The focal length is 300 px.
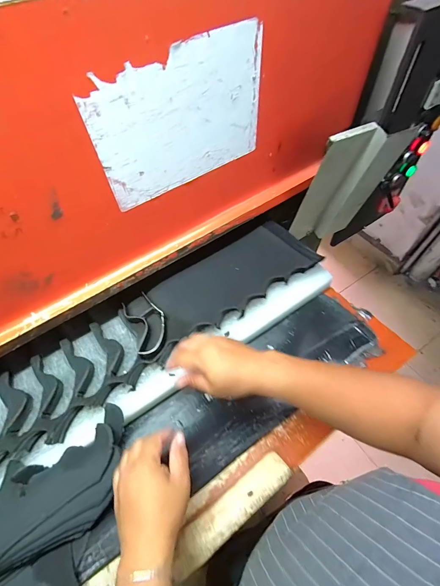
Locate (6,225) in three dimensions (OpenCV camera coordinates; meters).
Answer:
(-0.248, -0.078, 0.344)

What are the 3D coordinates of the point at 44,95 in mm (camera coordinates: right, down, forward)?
(-169, -190, 285)

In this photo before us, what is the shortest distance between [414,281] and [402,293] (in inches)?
4.21

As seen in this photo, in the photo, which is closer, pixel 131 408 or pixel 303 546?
pixel 303 546

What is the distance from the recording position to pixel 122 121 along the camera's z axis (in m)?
0.341

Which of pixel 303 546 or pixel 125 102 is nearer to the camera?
pixel 303 546

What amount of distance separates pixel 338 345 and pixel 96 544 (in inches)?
18.09

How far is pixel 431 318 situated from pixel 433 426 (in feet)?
5.437

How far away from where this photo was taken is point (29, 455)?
1.407ft

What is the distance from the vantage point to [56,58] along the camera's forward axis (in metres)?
0.270

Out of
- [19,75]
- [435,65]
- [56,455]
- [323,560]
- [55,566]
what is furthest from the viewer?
[435,65]

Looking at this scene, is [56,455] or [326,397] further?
[56,455]

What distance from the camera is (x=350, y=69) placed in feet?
1.673

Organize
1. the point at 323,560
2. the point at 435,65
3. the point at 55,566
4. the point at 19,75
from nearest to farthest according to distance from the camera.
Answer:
the point at 323,560, the point at 19,75, the point at 55,566, the point at 435,65

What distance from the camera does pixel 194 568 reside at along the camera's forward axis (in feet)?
1.111

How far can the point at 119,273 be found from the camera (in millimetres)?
490

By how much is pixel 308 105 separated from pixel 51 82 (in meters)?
0.475

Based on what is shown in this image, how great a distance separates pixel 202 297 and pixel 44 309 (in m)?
0.251

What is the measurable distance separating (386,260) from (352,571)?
6.263 feet

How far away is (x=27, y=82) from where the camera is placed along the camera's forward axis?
27.1 centimetres

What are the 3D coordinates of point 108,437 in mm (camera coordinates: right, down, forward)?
(-163, 211, 433)

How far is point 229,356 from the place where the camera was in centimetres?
37.3

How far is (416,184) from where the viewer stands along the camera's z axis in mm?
1436
